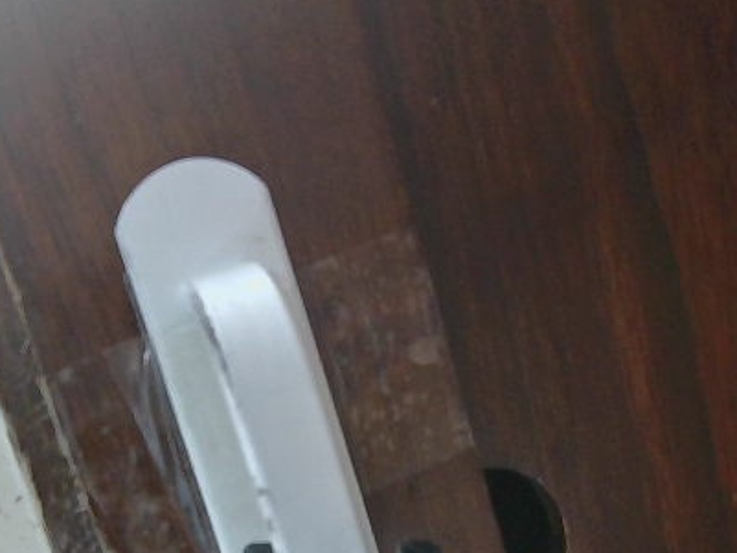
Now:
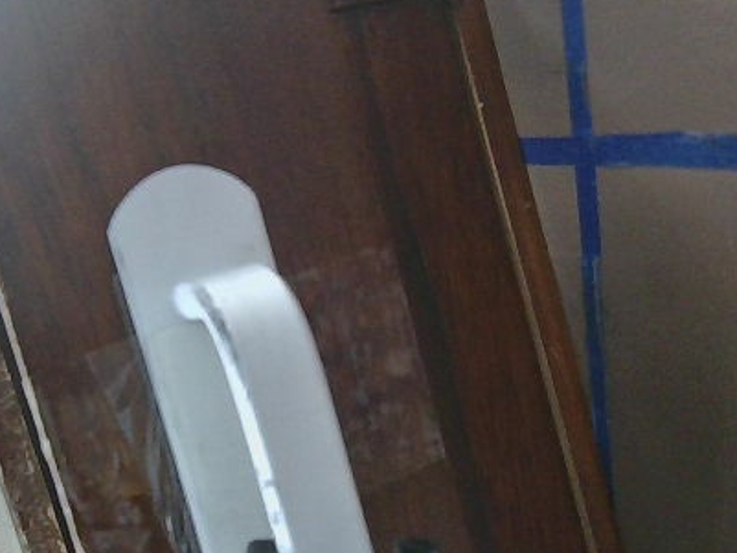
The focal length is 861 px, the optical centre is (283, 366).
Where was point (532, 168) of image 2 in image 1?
out of view
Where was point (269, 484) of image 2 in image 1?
moved
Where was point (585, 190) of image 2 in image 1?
out of view
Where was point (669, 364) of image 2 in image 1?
out of view
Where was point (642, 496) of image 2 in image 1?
out of view
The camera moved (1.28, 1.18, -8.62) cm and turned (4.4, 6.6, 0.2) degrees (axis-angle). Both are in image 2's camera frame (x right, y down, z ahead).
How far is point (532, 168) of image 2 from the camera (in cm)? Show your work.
In image 1: out of view, so can't triangulate
Depth by eye ~ 30.5 cm
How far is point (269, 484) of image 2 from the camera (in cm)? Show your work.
In image 1: it moved, so can't triangulate
Depth by eye ~ 13.2 cm
